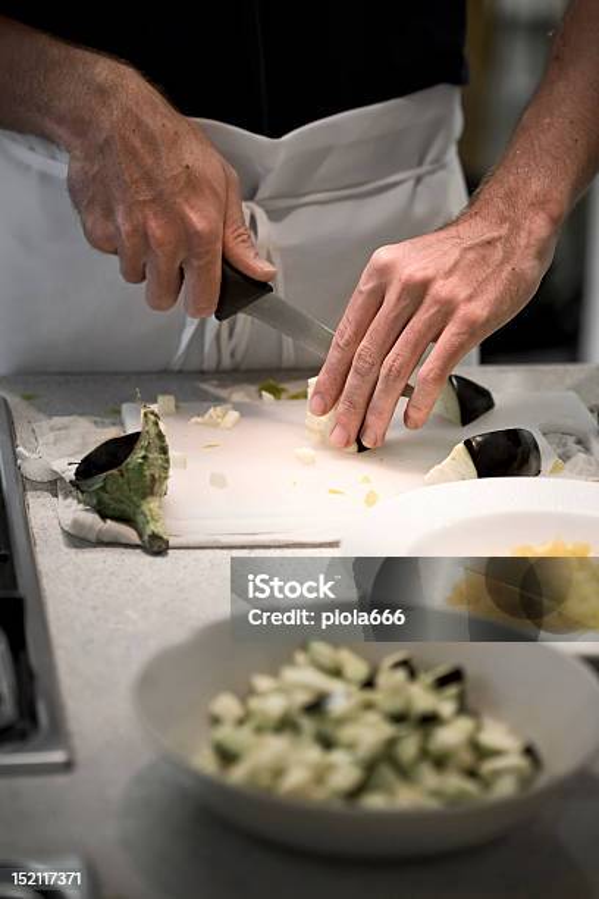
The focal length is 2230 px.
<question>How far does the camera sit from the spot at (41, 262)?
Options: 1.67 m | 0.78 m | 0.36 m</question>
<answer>1.67 m</answer>
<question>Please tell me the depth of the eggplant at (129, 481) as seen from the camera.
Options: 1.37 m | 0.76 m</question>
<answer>1.37 m</answer>
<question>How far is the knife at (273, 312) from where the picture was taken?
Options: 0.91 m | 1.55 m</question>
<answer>1.55 m</answer>
